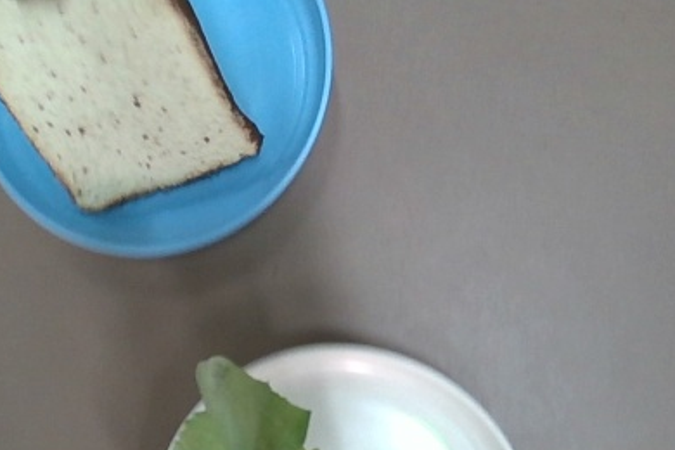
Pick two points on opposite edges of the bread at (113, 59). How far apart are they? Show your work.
Physical size ≈ 10.6 cm
Edge pixels: (16, 118), (193, 12)
Size in pixels = √((193 - 16)² + (118 - 12)²) = 206 px
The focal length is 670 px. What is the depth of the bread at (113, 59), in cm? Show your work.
Depth = focal length · physical size / size in pixels = 670 · 10.6 / 206 = 34.5 cm
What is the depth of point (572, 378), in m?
0.353
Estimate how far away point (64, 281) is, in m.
0.382
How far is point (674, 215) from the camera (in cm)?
34.6
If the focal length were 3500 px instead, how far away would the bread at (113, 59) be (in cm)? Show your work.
Depth = focal length · physical size / size in pixels = 3500 · 10.6 / 206 = 180.1 cm
